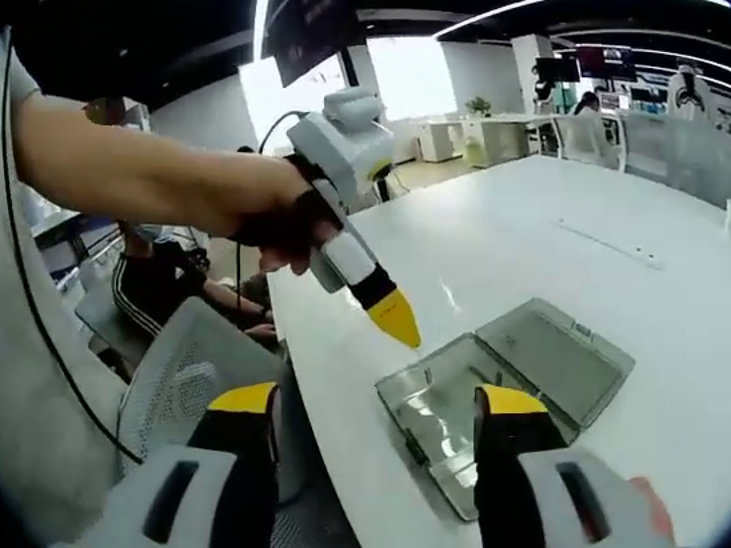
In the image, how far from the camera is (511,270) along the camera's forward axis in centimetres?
41.7

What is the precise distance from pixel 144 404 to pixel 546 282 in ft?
1.703

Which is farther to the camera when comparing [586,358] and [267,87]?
[267,87]

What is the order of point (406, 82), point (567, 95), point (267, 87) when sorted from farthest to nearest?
1. point (406, 82)
2. point (267, 87)
3. point (567, 95)

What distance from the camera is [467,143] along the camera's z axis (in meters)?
3.613

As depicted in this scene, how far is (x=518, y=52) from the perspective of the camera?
3512mm

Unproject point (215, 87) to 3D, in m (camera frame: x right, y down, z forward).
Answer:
(-2.278, -2.791, 3.077)

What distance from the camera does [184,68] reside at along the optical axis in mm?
2532

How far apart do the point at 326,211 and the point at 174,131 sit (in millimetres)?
4677

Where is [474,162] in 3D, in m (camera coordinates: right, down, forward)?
(1.605, -1.639, 3.673)

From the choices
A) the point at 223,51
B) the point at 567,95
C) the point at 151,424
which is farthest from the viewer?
the point at 223,51

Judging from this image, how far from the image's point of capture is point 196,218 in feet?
0.583

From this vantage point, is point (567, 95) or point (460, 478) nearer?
point (460, 478)

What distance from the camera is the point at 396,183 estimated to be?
12.008 feet

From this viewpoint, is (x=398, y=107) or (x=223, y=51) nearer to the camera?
(x=223, y=51)

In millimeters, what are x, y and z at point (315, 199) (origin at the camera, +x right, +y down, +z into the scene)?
(-32, -48, 173)

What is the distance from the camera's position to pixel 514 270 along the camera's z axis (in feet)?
1.361

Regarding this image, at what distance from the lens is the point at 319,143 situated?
17.4 cm

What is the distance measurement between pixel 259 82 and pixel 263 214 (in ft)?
14.438

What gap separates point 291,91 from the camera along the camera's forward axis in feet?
11.152

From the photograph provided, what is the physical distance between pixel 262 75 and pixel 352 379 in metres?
4.472

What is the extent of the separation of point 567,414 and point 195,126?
4733mm

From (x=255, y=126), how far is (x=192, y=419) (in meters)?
4.288
